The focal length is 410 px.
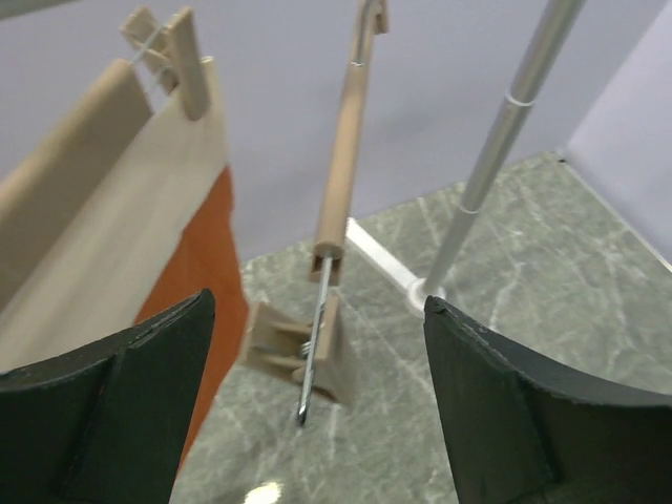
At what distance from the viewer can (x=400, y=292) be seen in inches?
25.50

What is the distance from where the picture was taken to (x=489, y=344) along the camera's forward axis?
96 mm

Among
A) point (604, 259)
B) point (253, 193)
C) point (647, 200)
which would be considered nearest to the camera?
point (253, 193)

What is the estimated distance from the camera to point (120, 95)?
6.68 inches

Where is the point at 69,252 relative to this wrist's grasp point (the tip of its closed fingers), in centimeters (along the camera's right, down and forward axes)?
(-10.2, -1.9, 1.6)

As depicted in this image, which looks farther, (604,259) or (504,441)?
(604,259)

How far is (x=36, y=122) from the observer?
0.357 meters

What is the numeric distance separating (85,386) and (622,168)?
947mm

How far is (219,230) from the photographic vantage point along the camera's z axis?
30.4cm

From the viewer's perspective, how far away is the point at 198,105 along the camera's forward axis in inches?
8.99

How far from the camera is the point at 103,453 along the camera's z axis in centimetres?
7.9

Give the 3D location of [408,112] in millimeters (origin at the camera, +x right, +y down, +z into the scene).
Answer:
(105, -200, 578)

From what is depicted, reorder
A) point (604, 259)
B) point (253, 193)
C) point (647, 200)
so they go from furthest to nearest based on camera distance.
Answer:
point (647, 200) > point (604, 259) > point (253, 193)

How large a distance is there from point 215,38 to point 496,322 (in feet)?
1.760

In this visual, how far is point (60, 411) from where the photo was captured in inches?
2.62

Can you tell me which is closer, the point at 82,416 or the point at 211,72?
the point at 82,416

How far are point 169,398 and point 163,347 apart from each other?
1.6 centimetres

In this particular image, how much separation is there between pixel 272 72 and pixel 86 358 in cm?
41.0

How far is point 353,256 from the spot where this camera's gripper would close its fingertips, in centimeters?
53.2

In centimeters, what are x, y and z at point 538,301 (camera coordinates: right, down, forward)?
(32.7, 7.6, 65.7)

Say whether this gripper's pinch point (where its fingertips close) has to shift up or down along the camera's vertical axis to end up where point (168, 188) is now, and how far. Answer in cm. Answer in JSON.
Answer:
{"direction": "up", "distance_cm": 5.4}

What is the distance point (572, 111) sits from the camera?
30.48 inches

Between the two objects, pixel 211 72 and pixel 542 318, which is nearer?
pixel 211 72

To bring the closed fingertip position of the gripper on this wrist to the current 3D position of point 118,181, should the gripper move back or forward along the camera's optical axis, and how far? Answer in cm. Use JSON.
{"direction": "forward", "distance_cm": 3.4}

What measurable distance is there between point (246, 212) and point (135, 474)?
20.11 inches

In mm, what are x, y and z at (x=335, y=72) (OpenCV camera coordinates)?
(1, -209, 470)

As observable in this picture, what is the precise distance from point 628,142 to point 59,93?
88.5 cm
